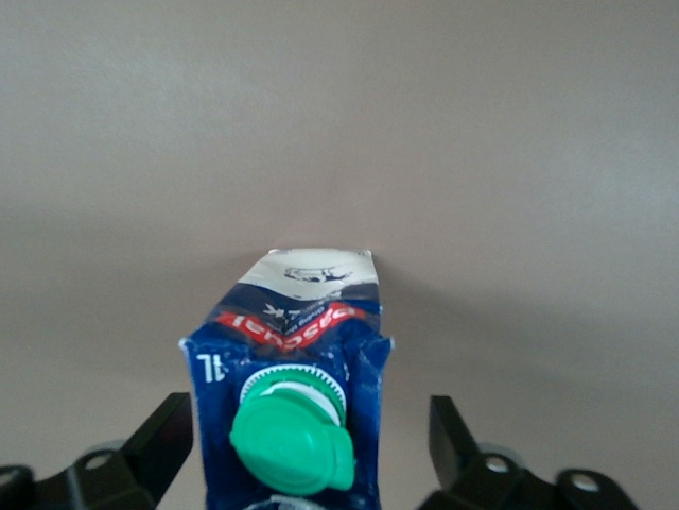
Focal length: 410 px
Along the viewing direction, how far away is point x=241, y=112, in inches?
11.3in

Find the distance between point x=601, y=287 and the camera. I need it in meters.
0.300m

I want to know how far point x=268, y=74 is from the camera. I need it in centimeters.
28.2cm

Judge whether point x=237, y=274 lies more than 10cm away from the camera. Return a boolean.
true

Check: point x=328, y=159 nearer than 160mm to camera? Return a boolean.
false

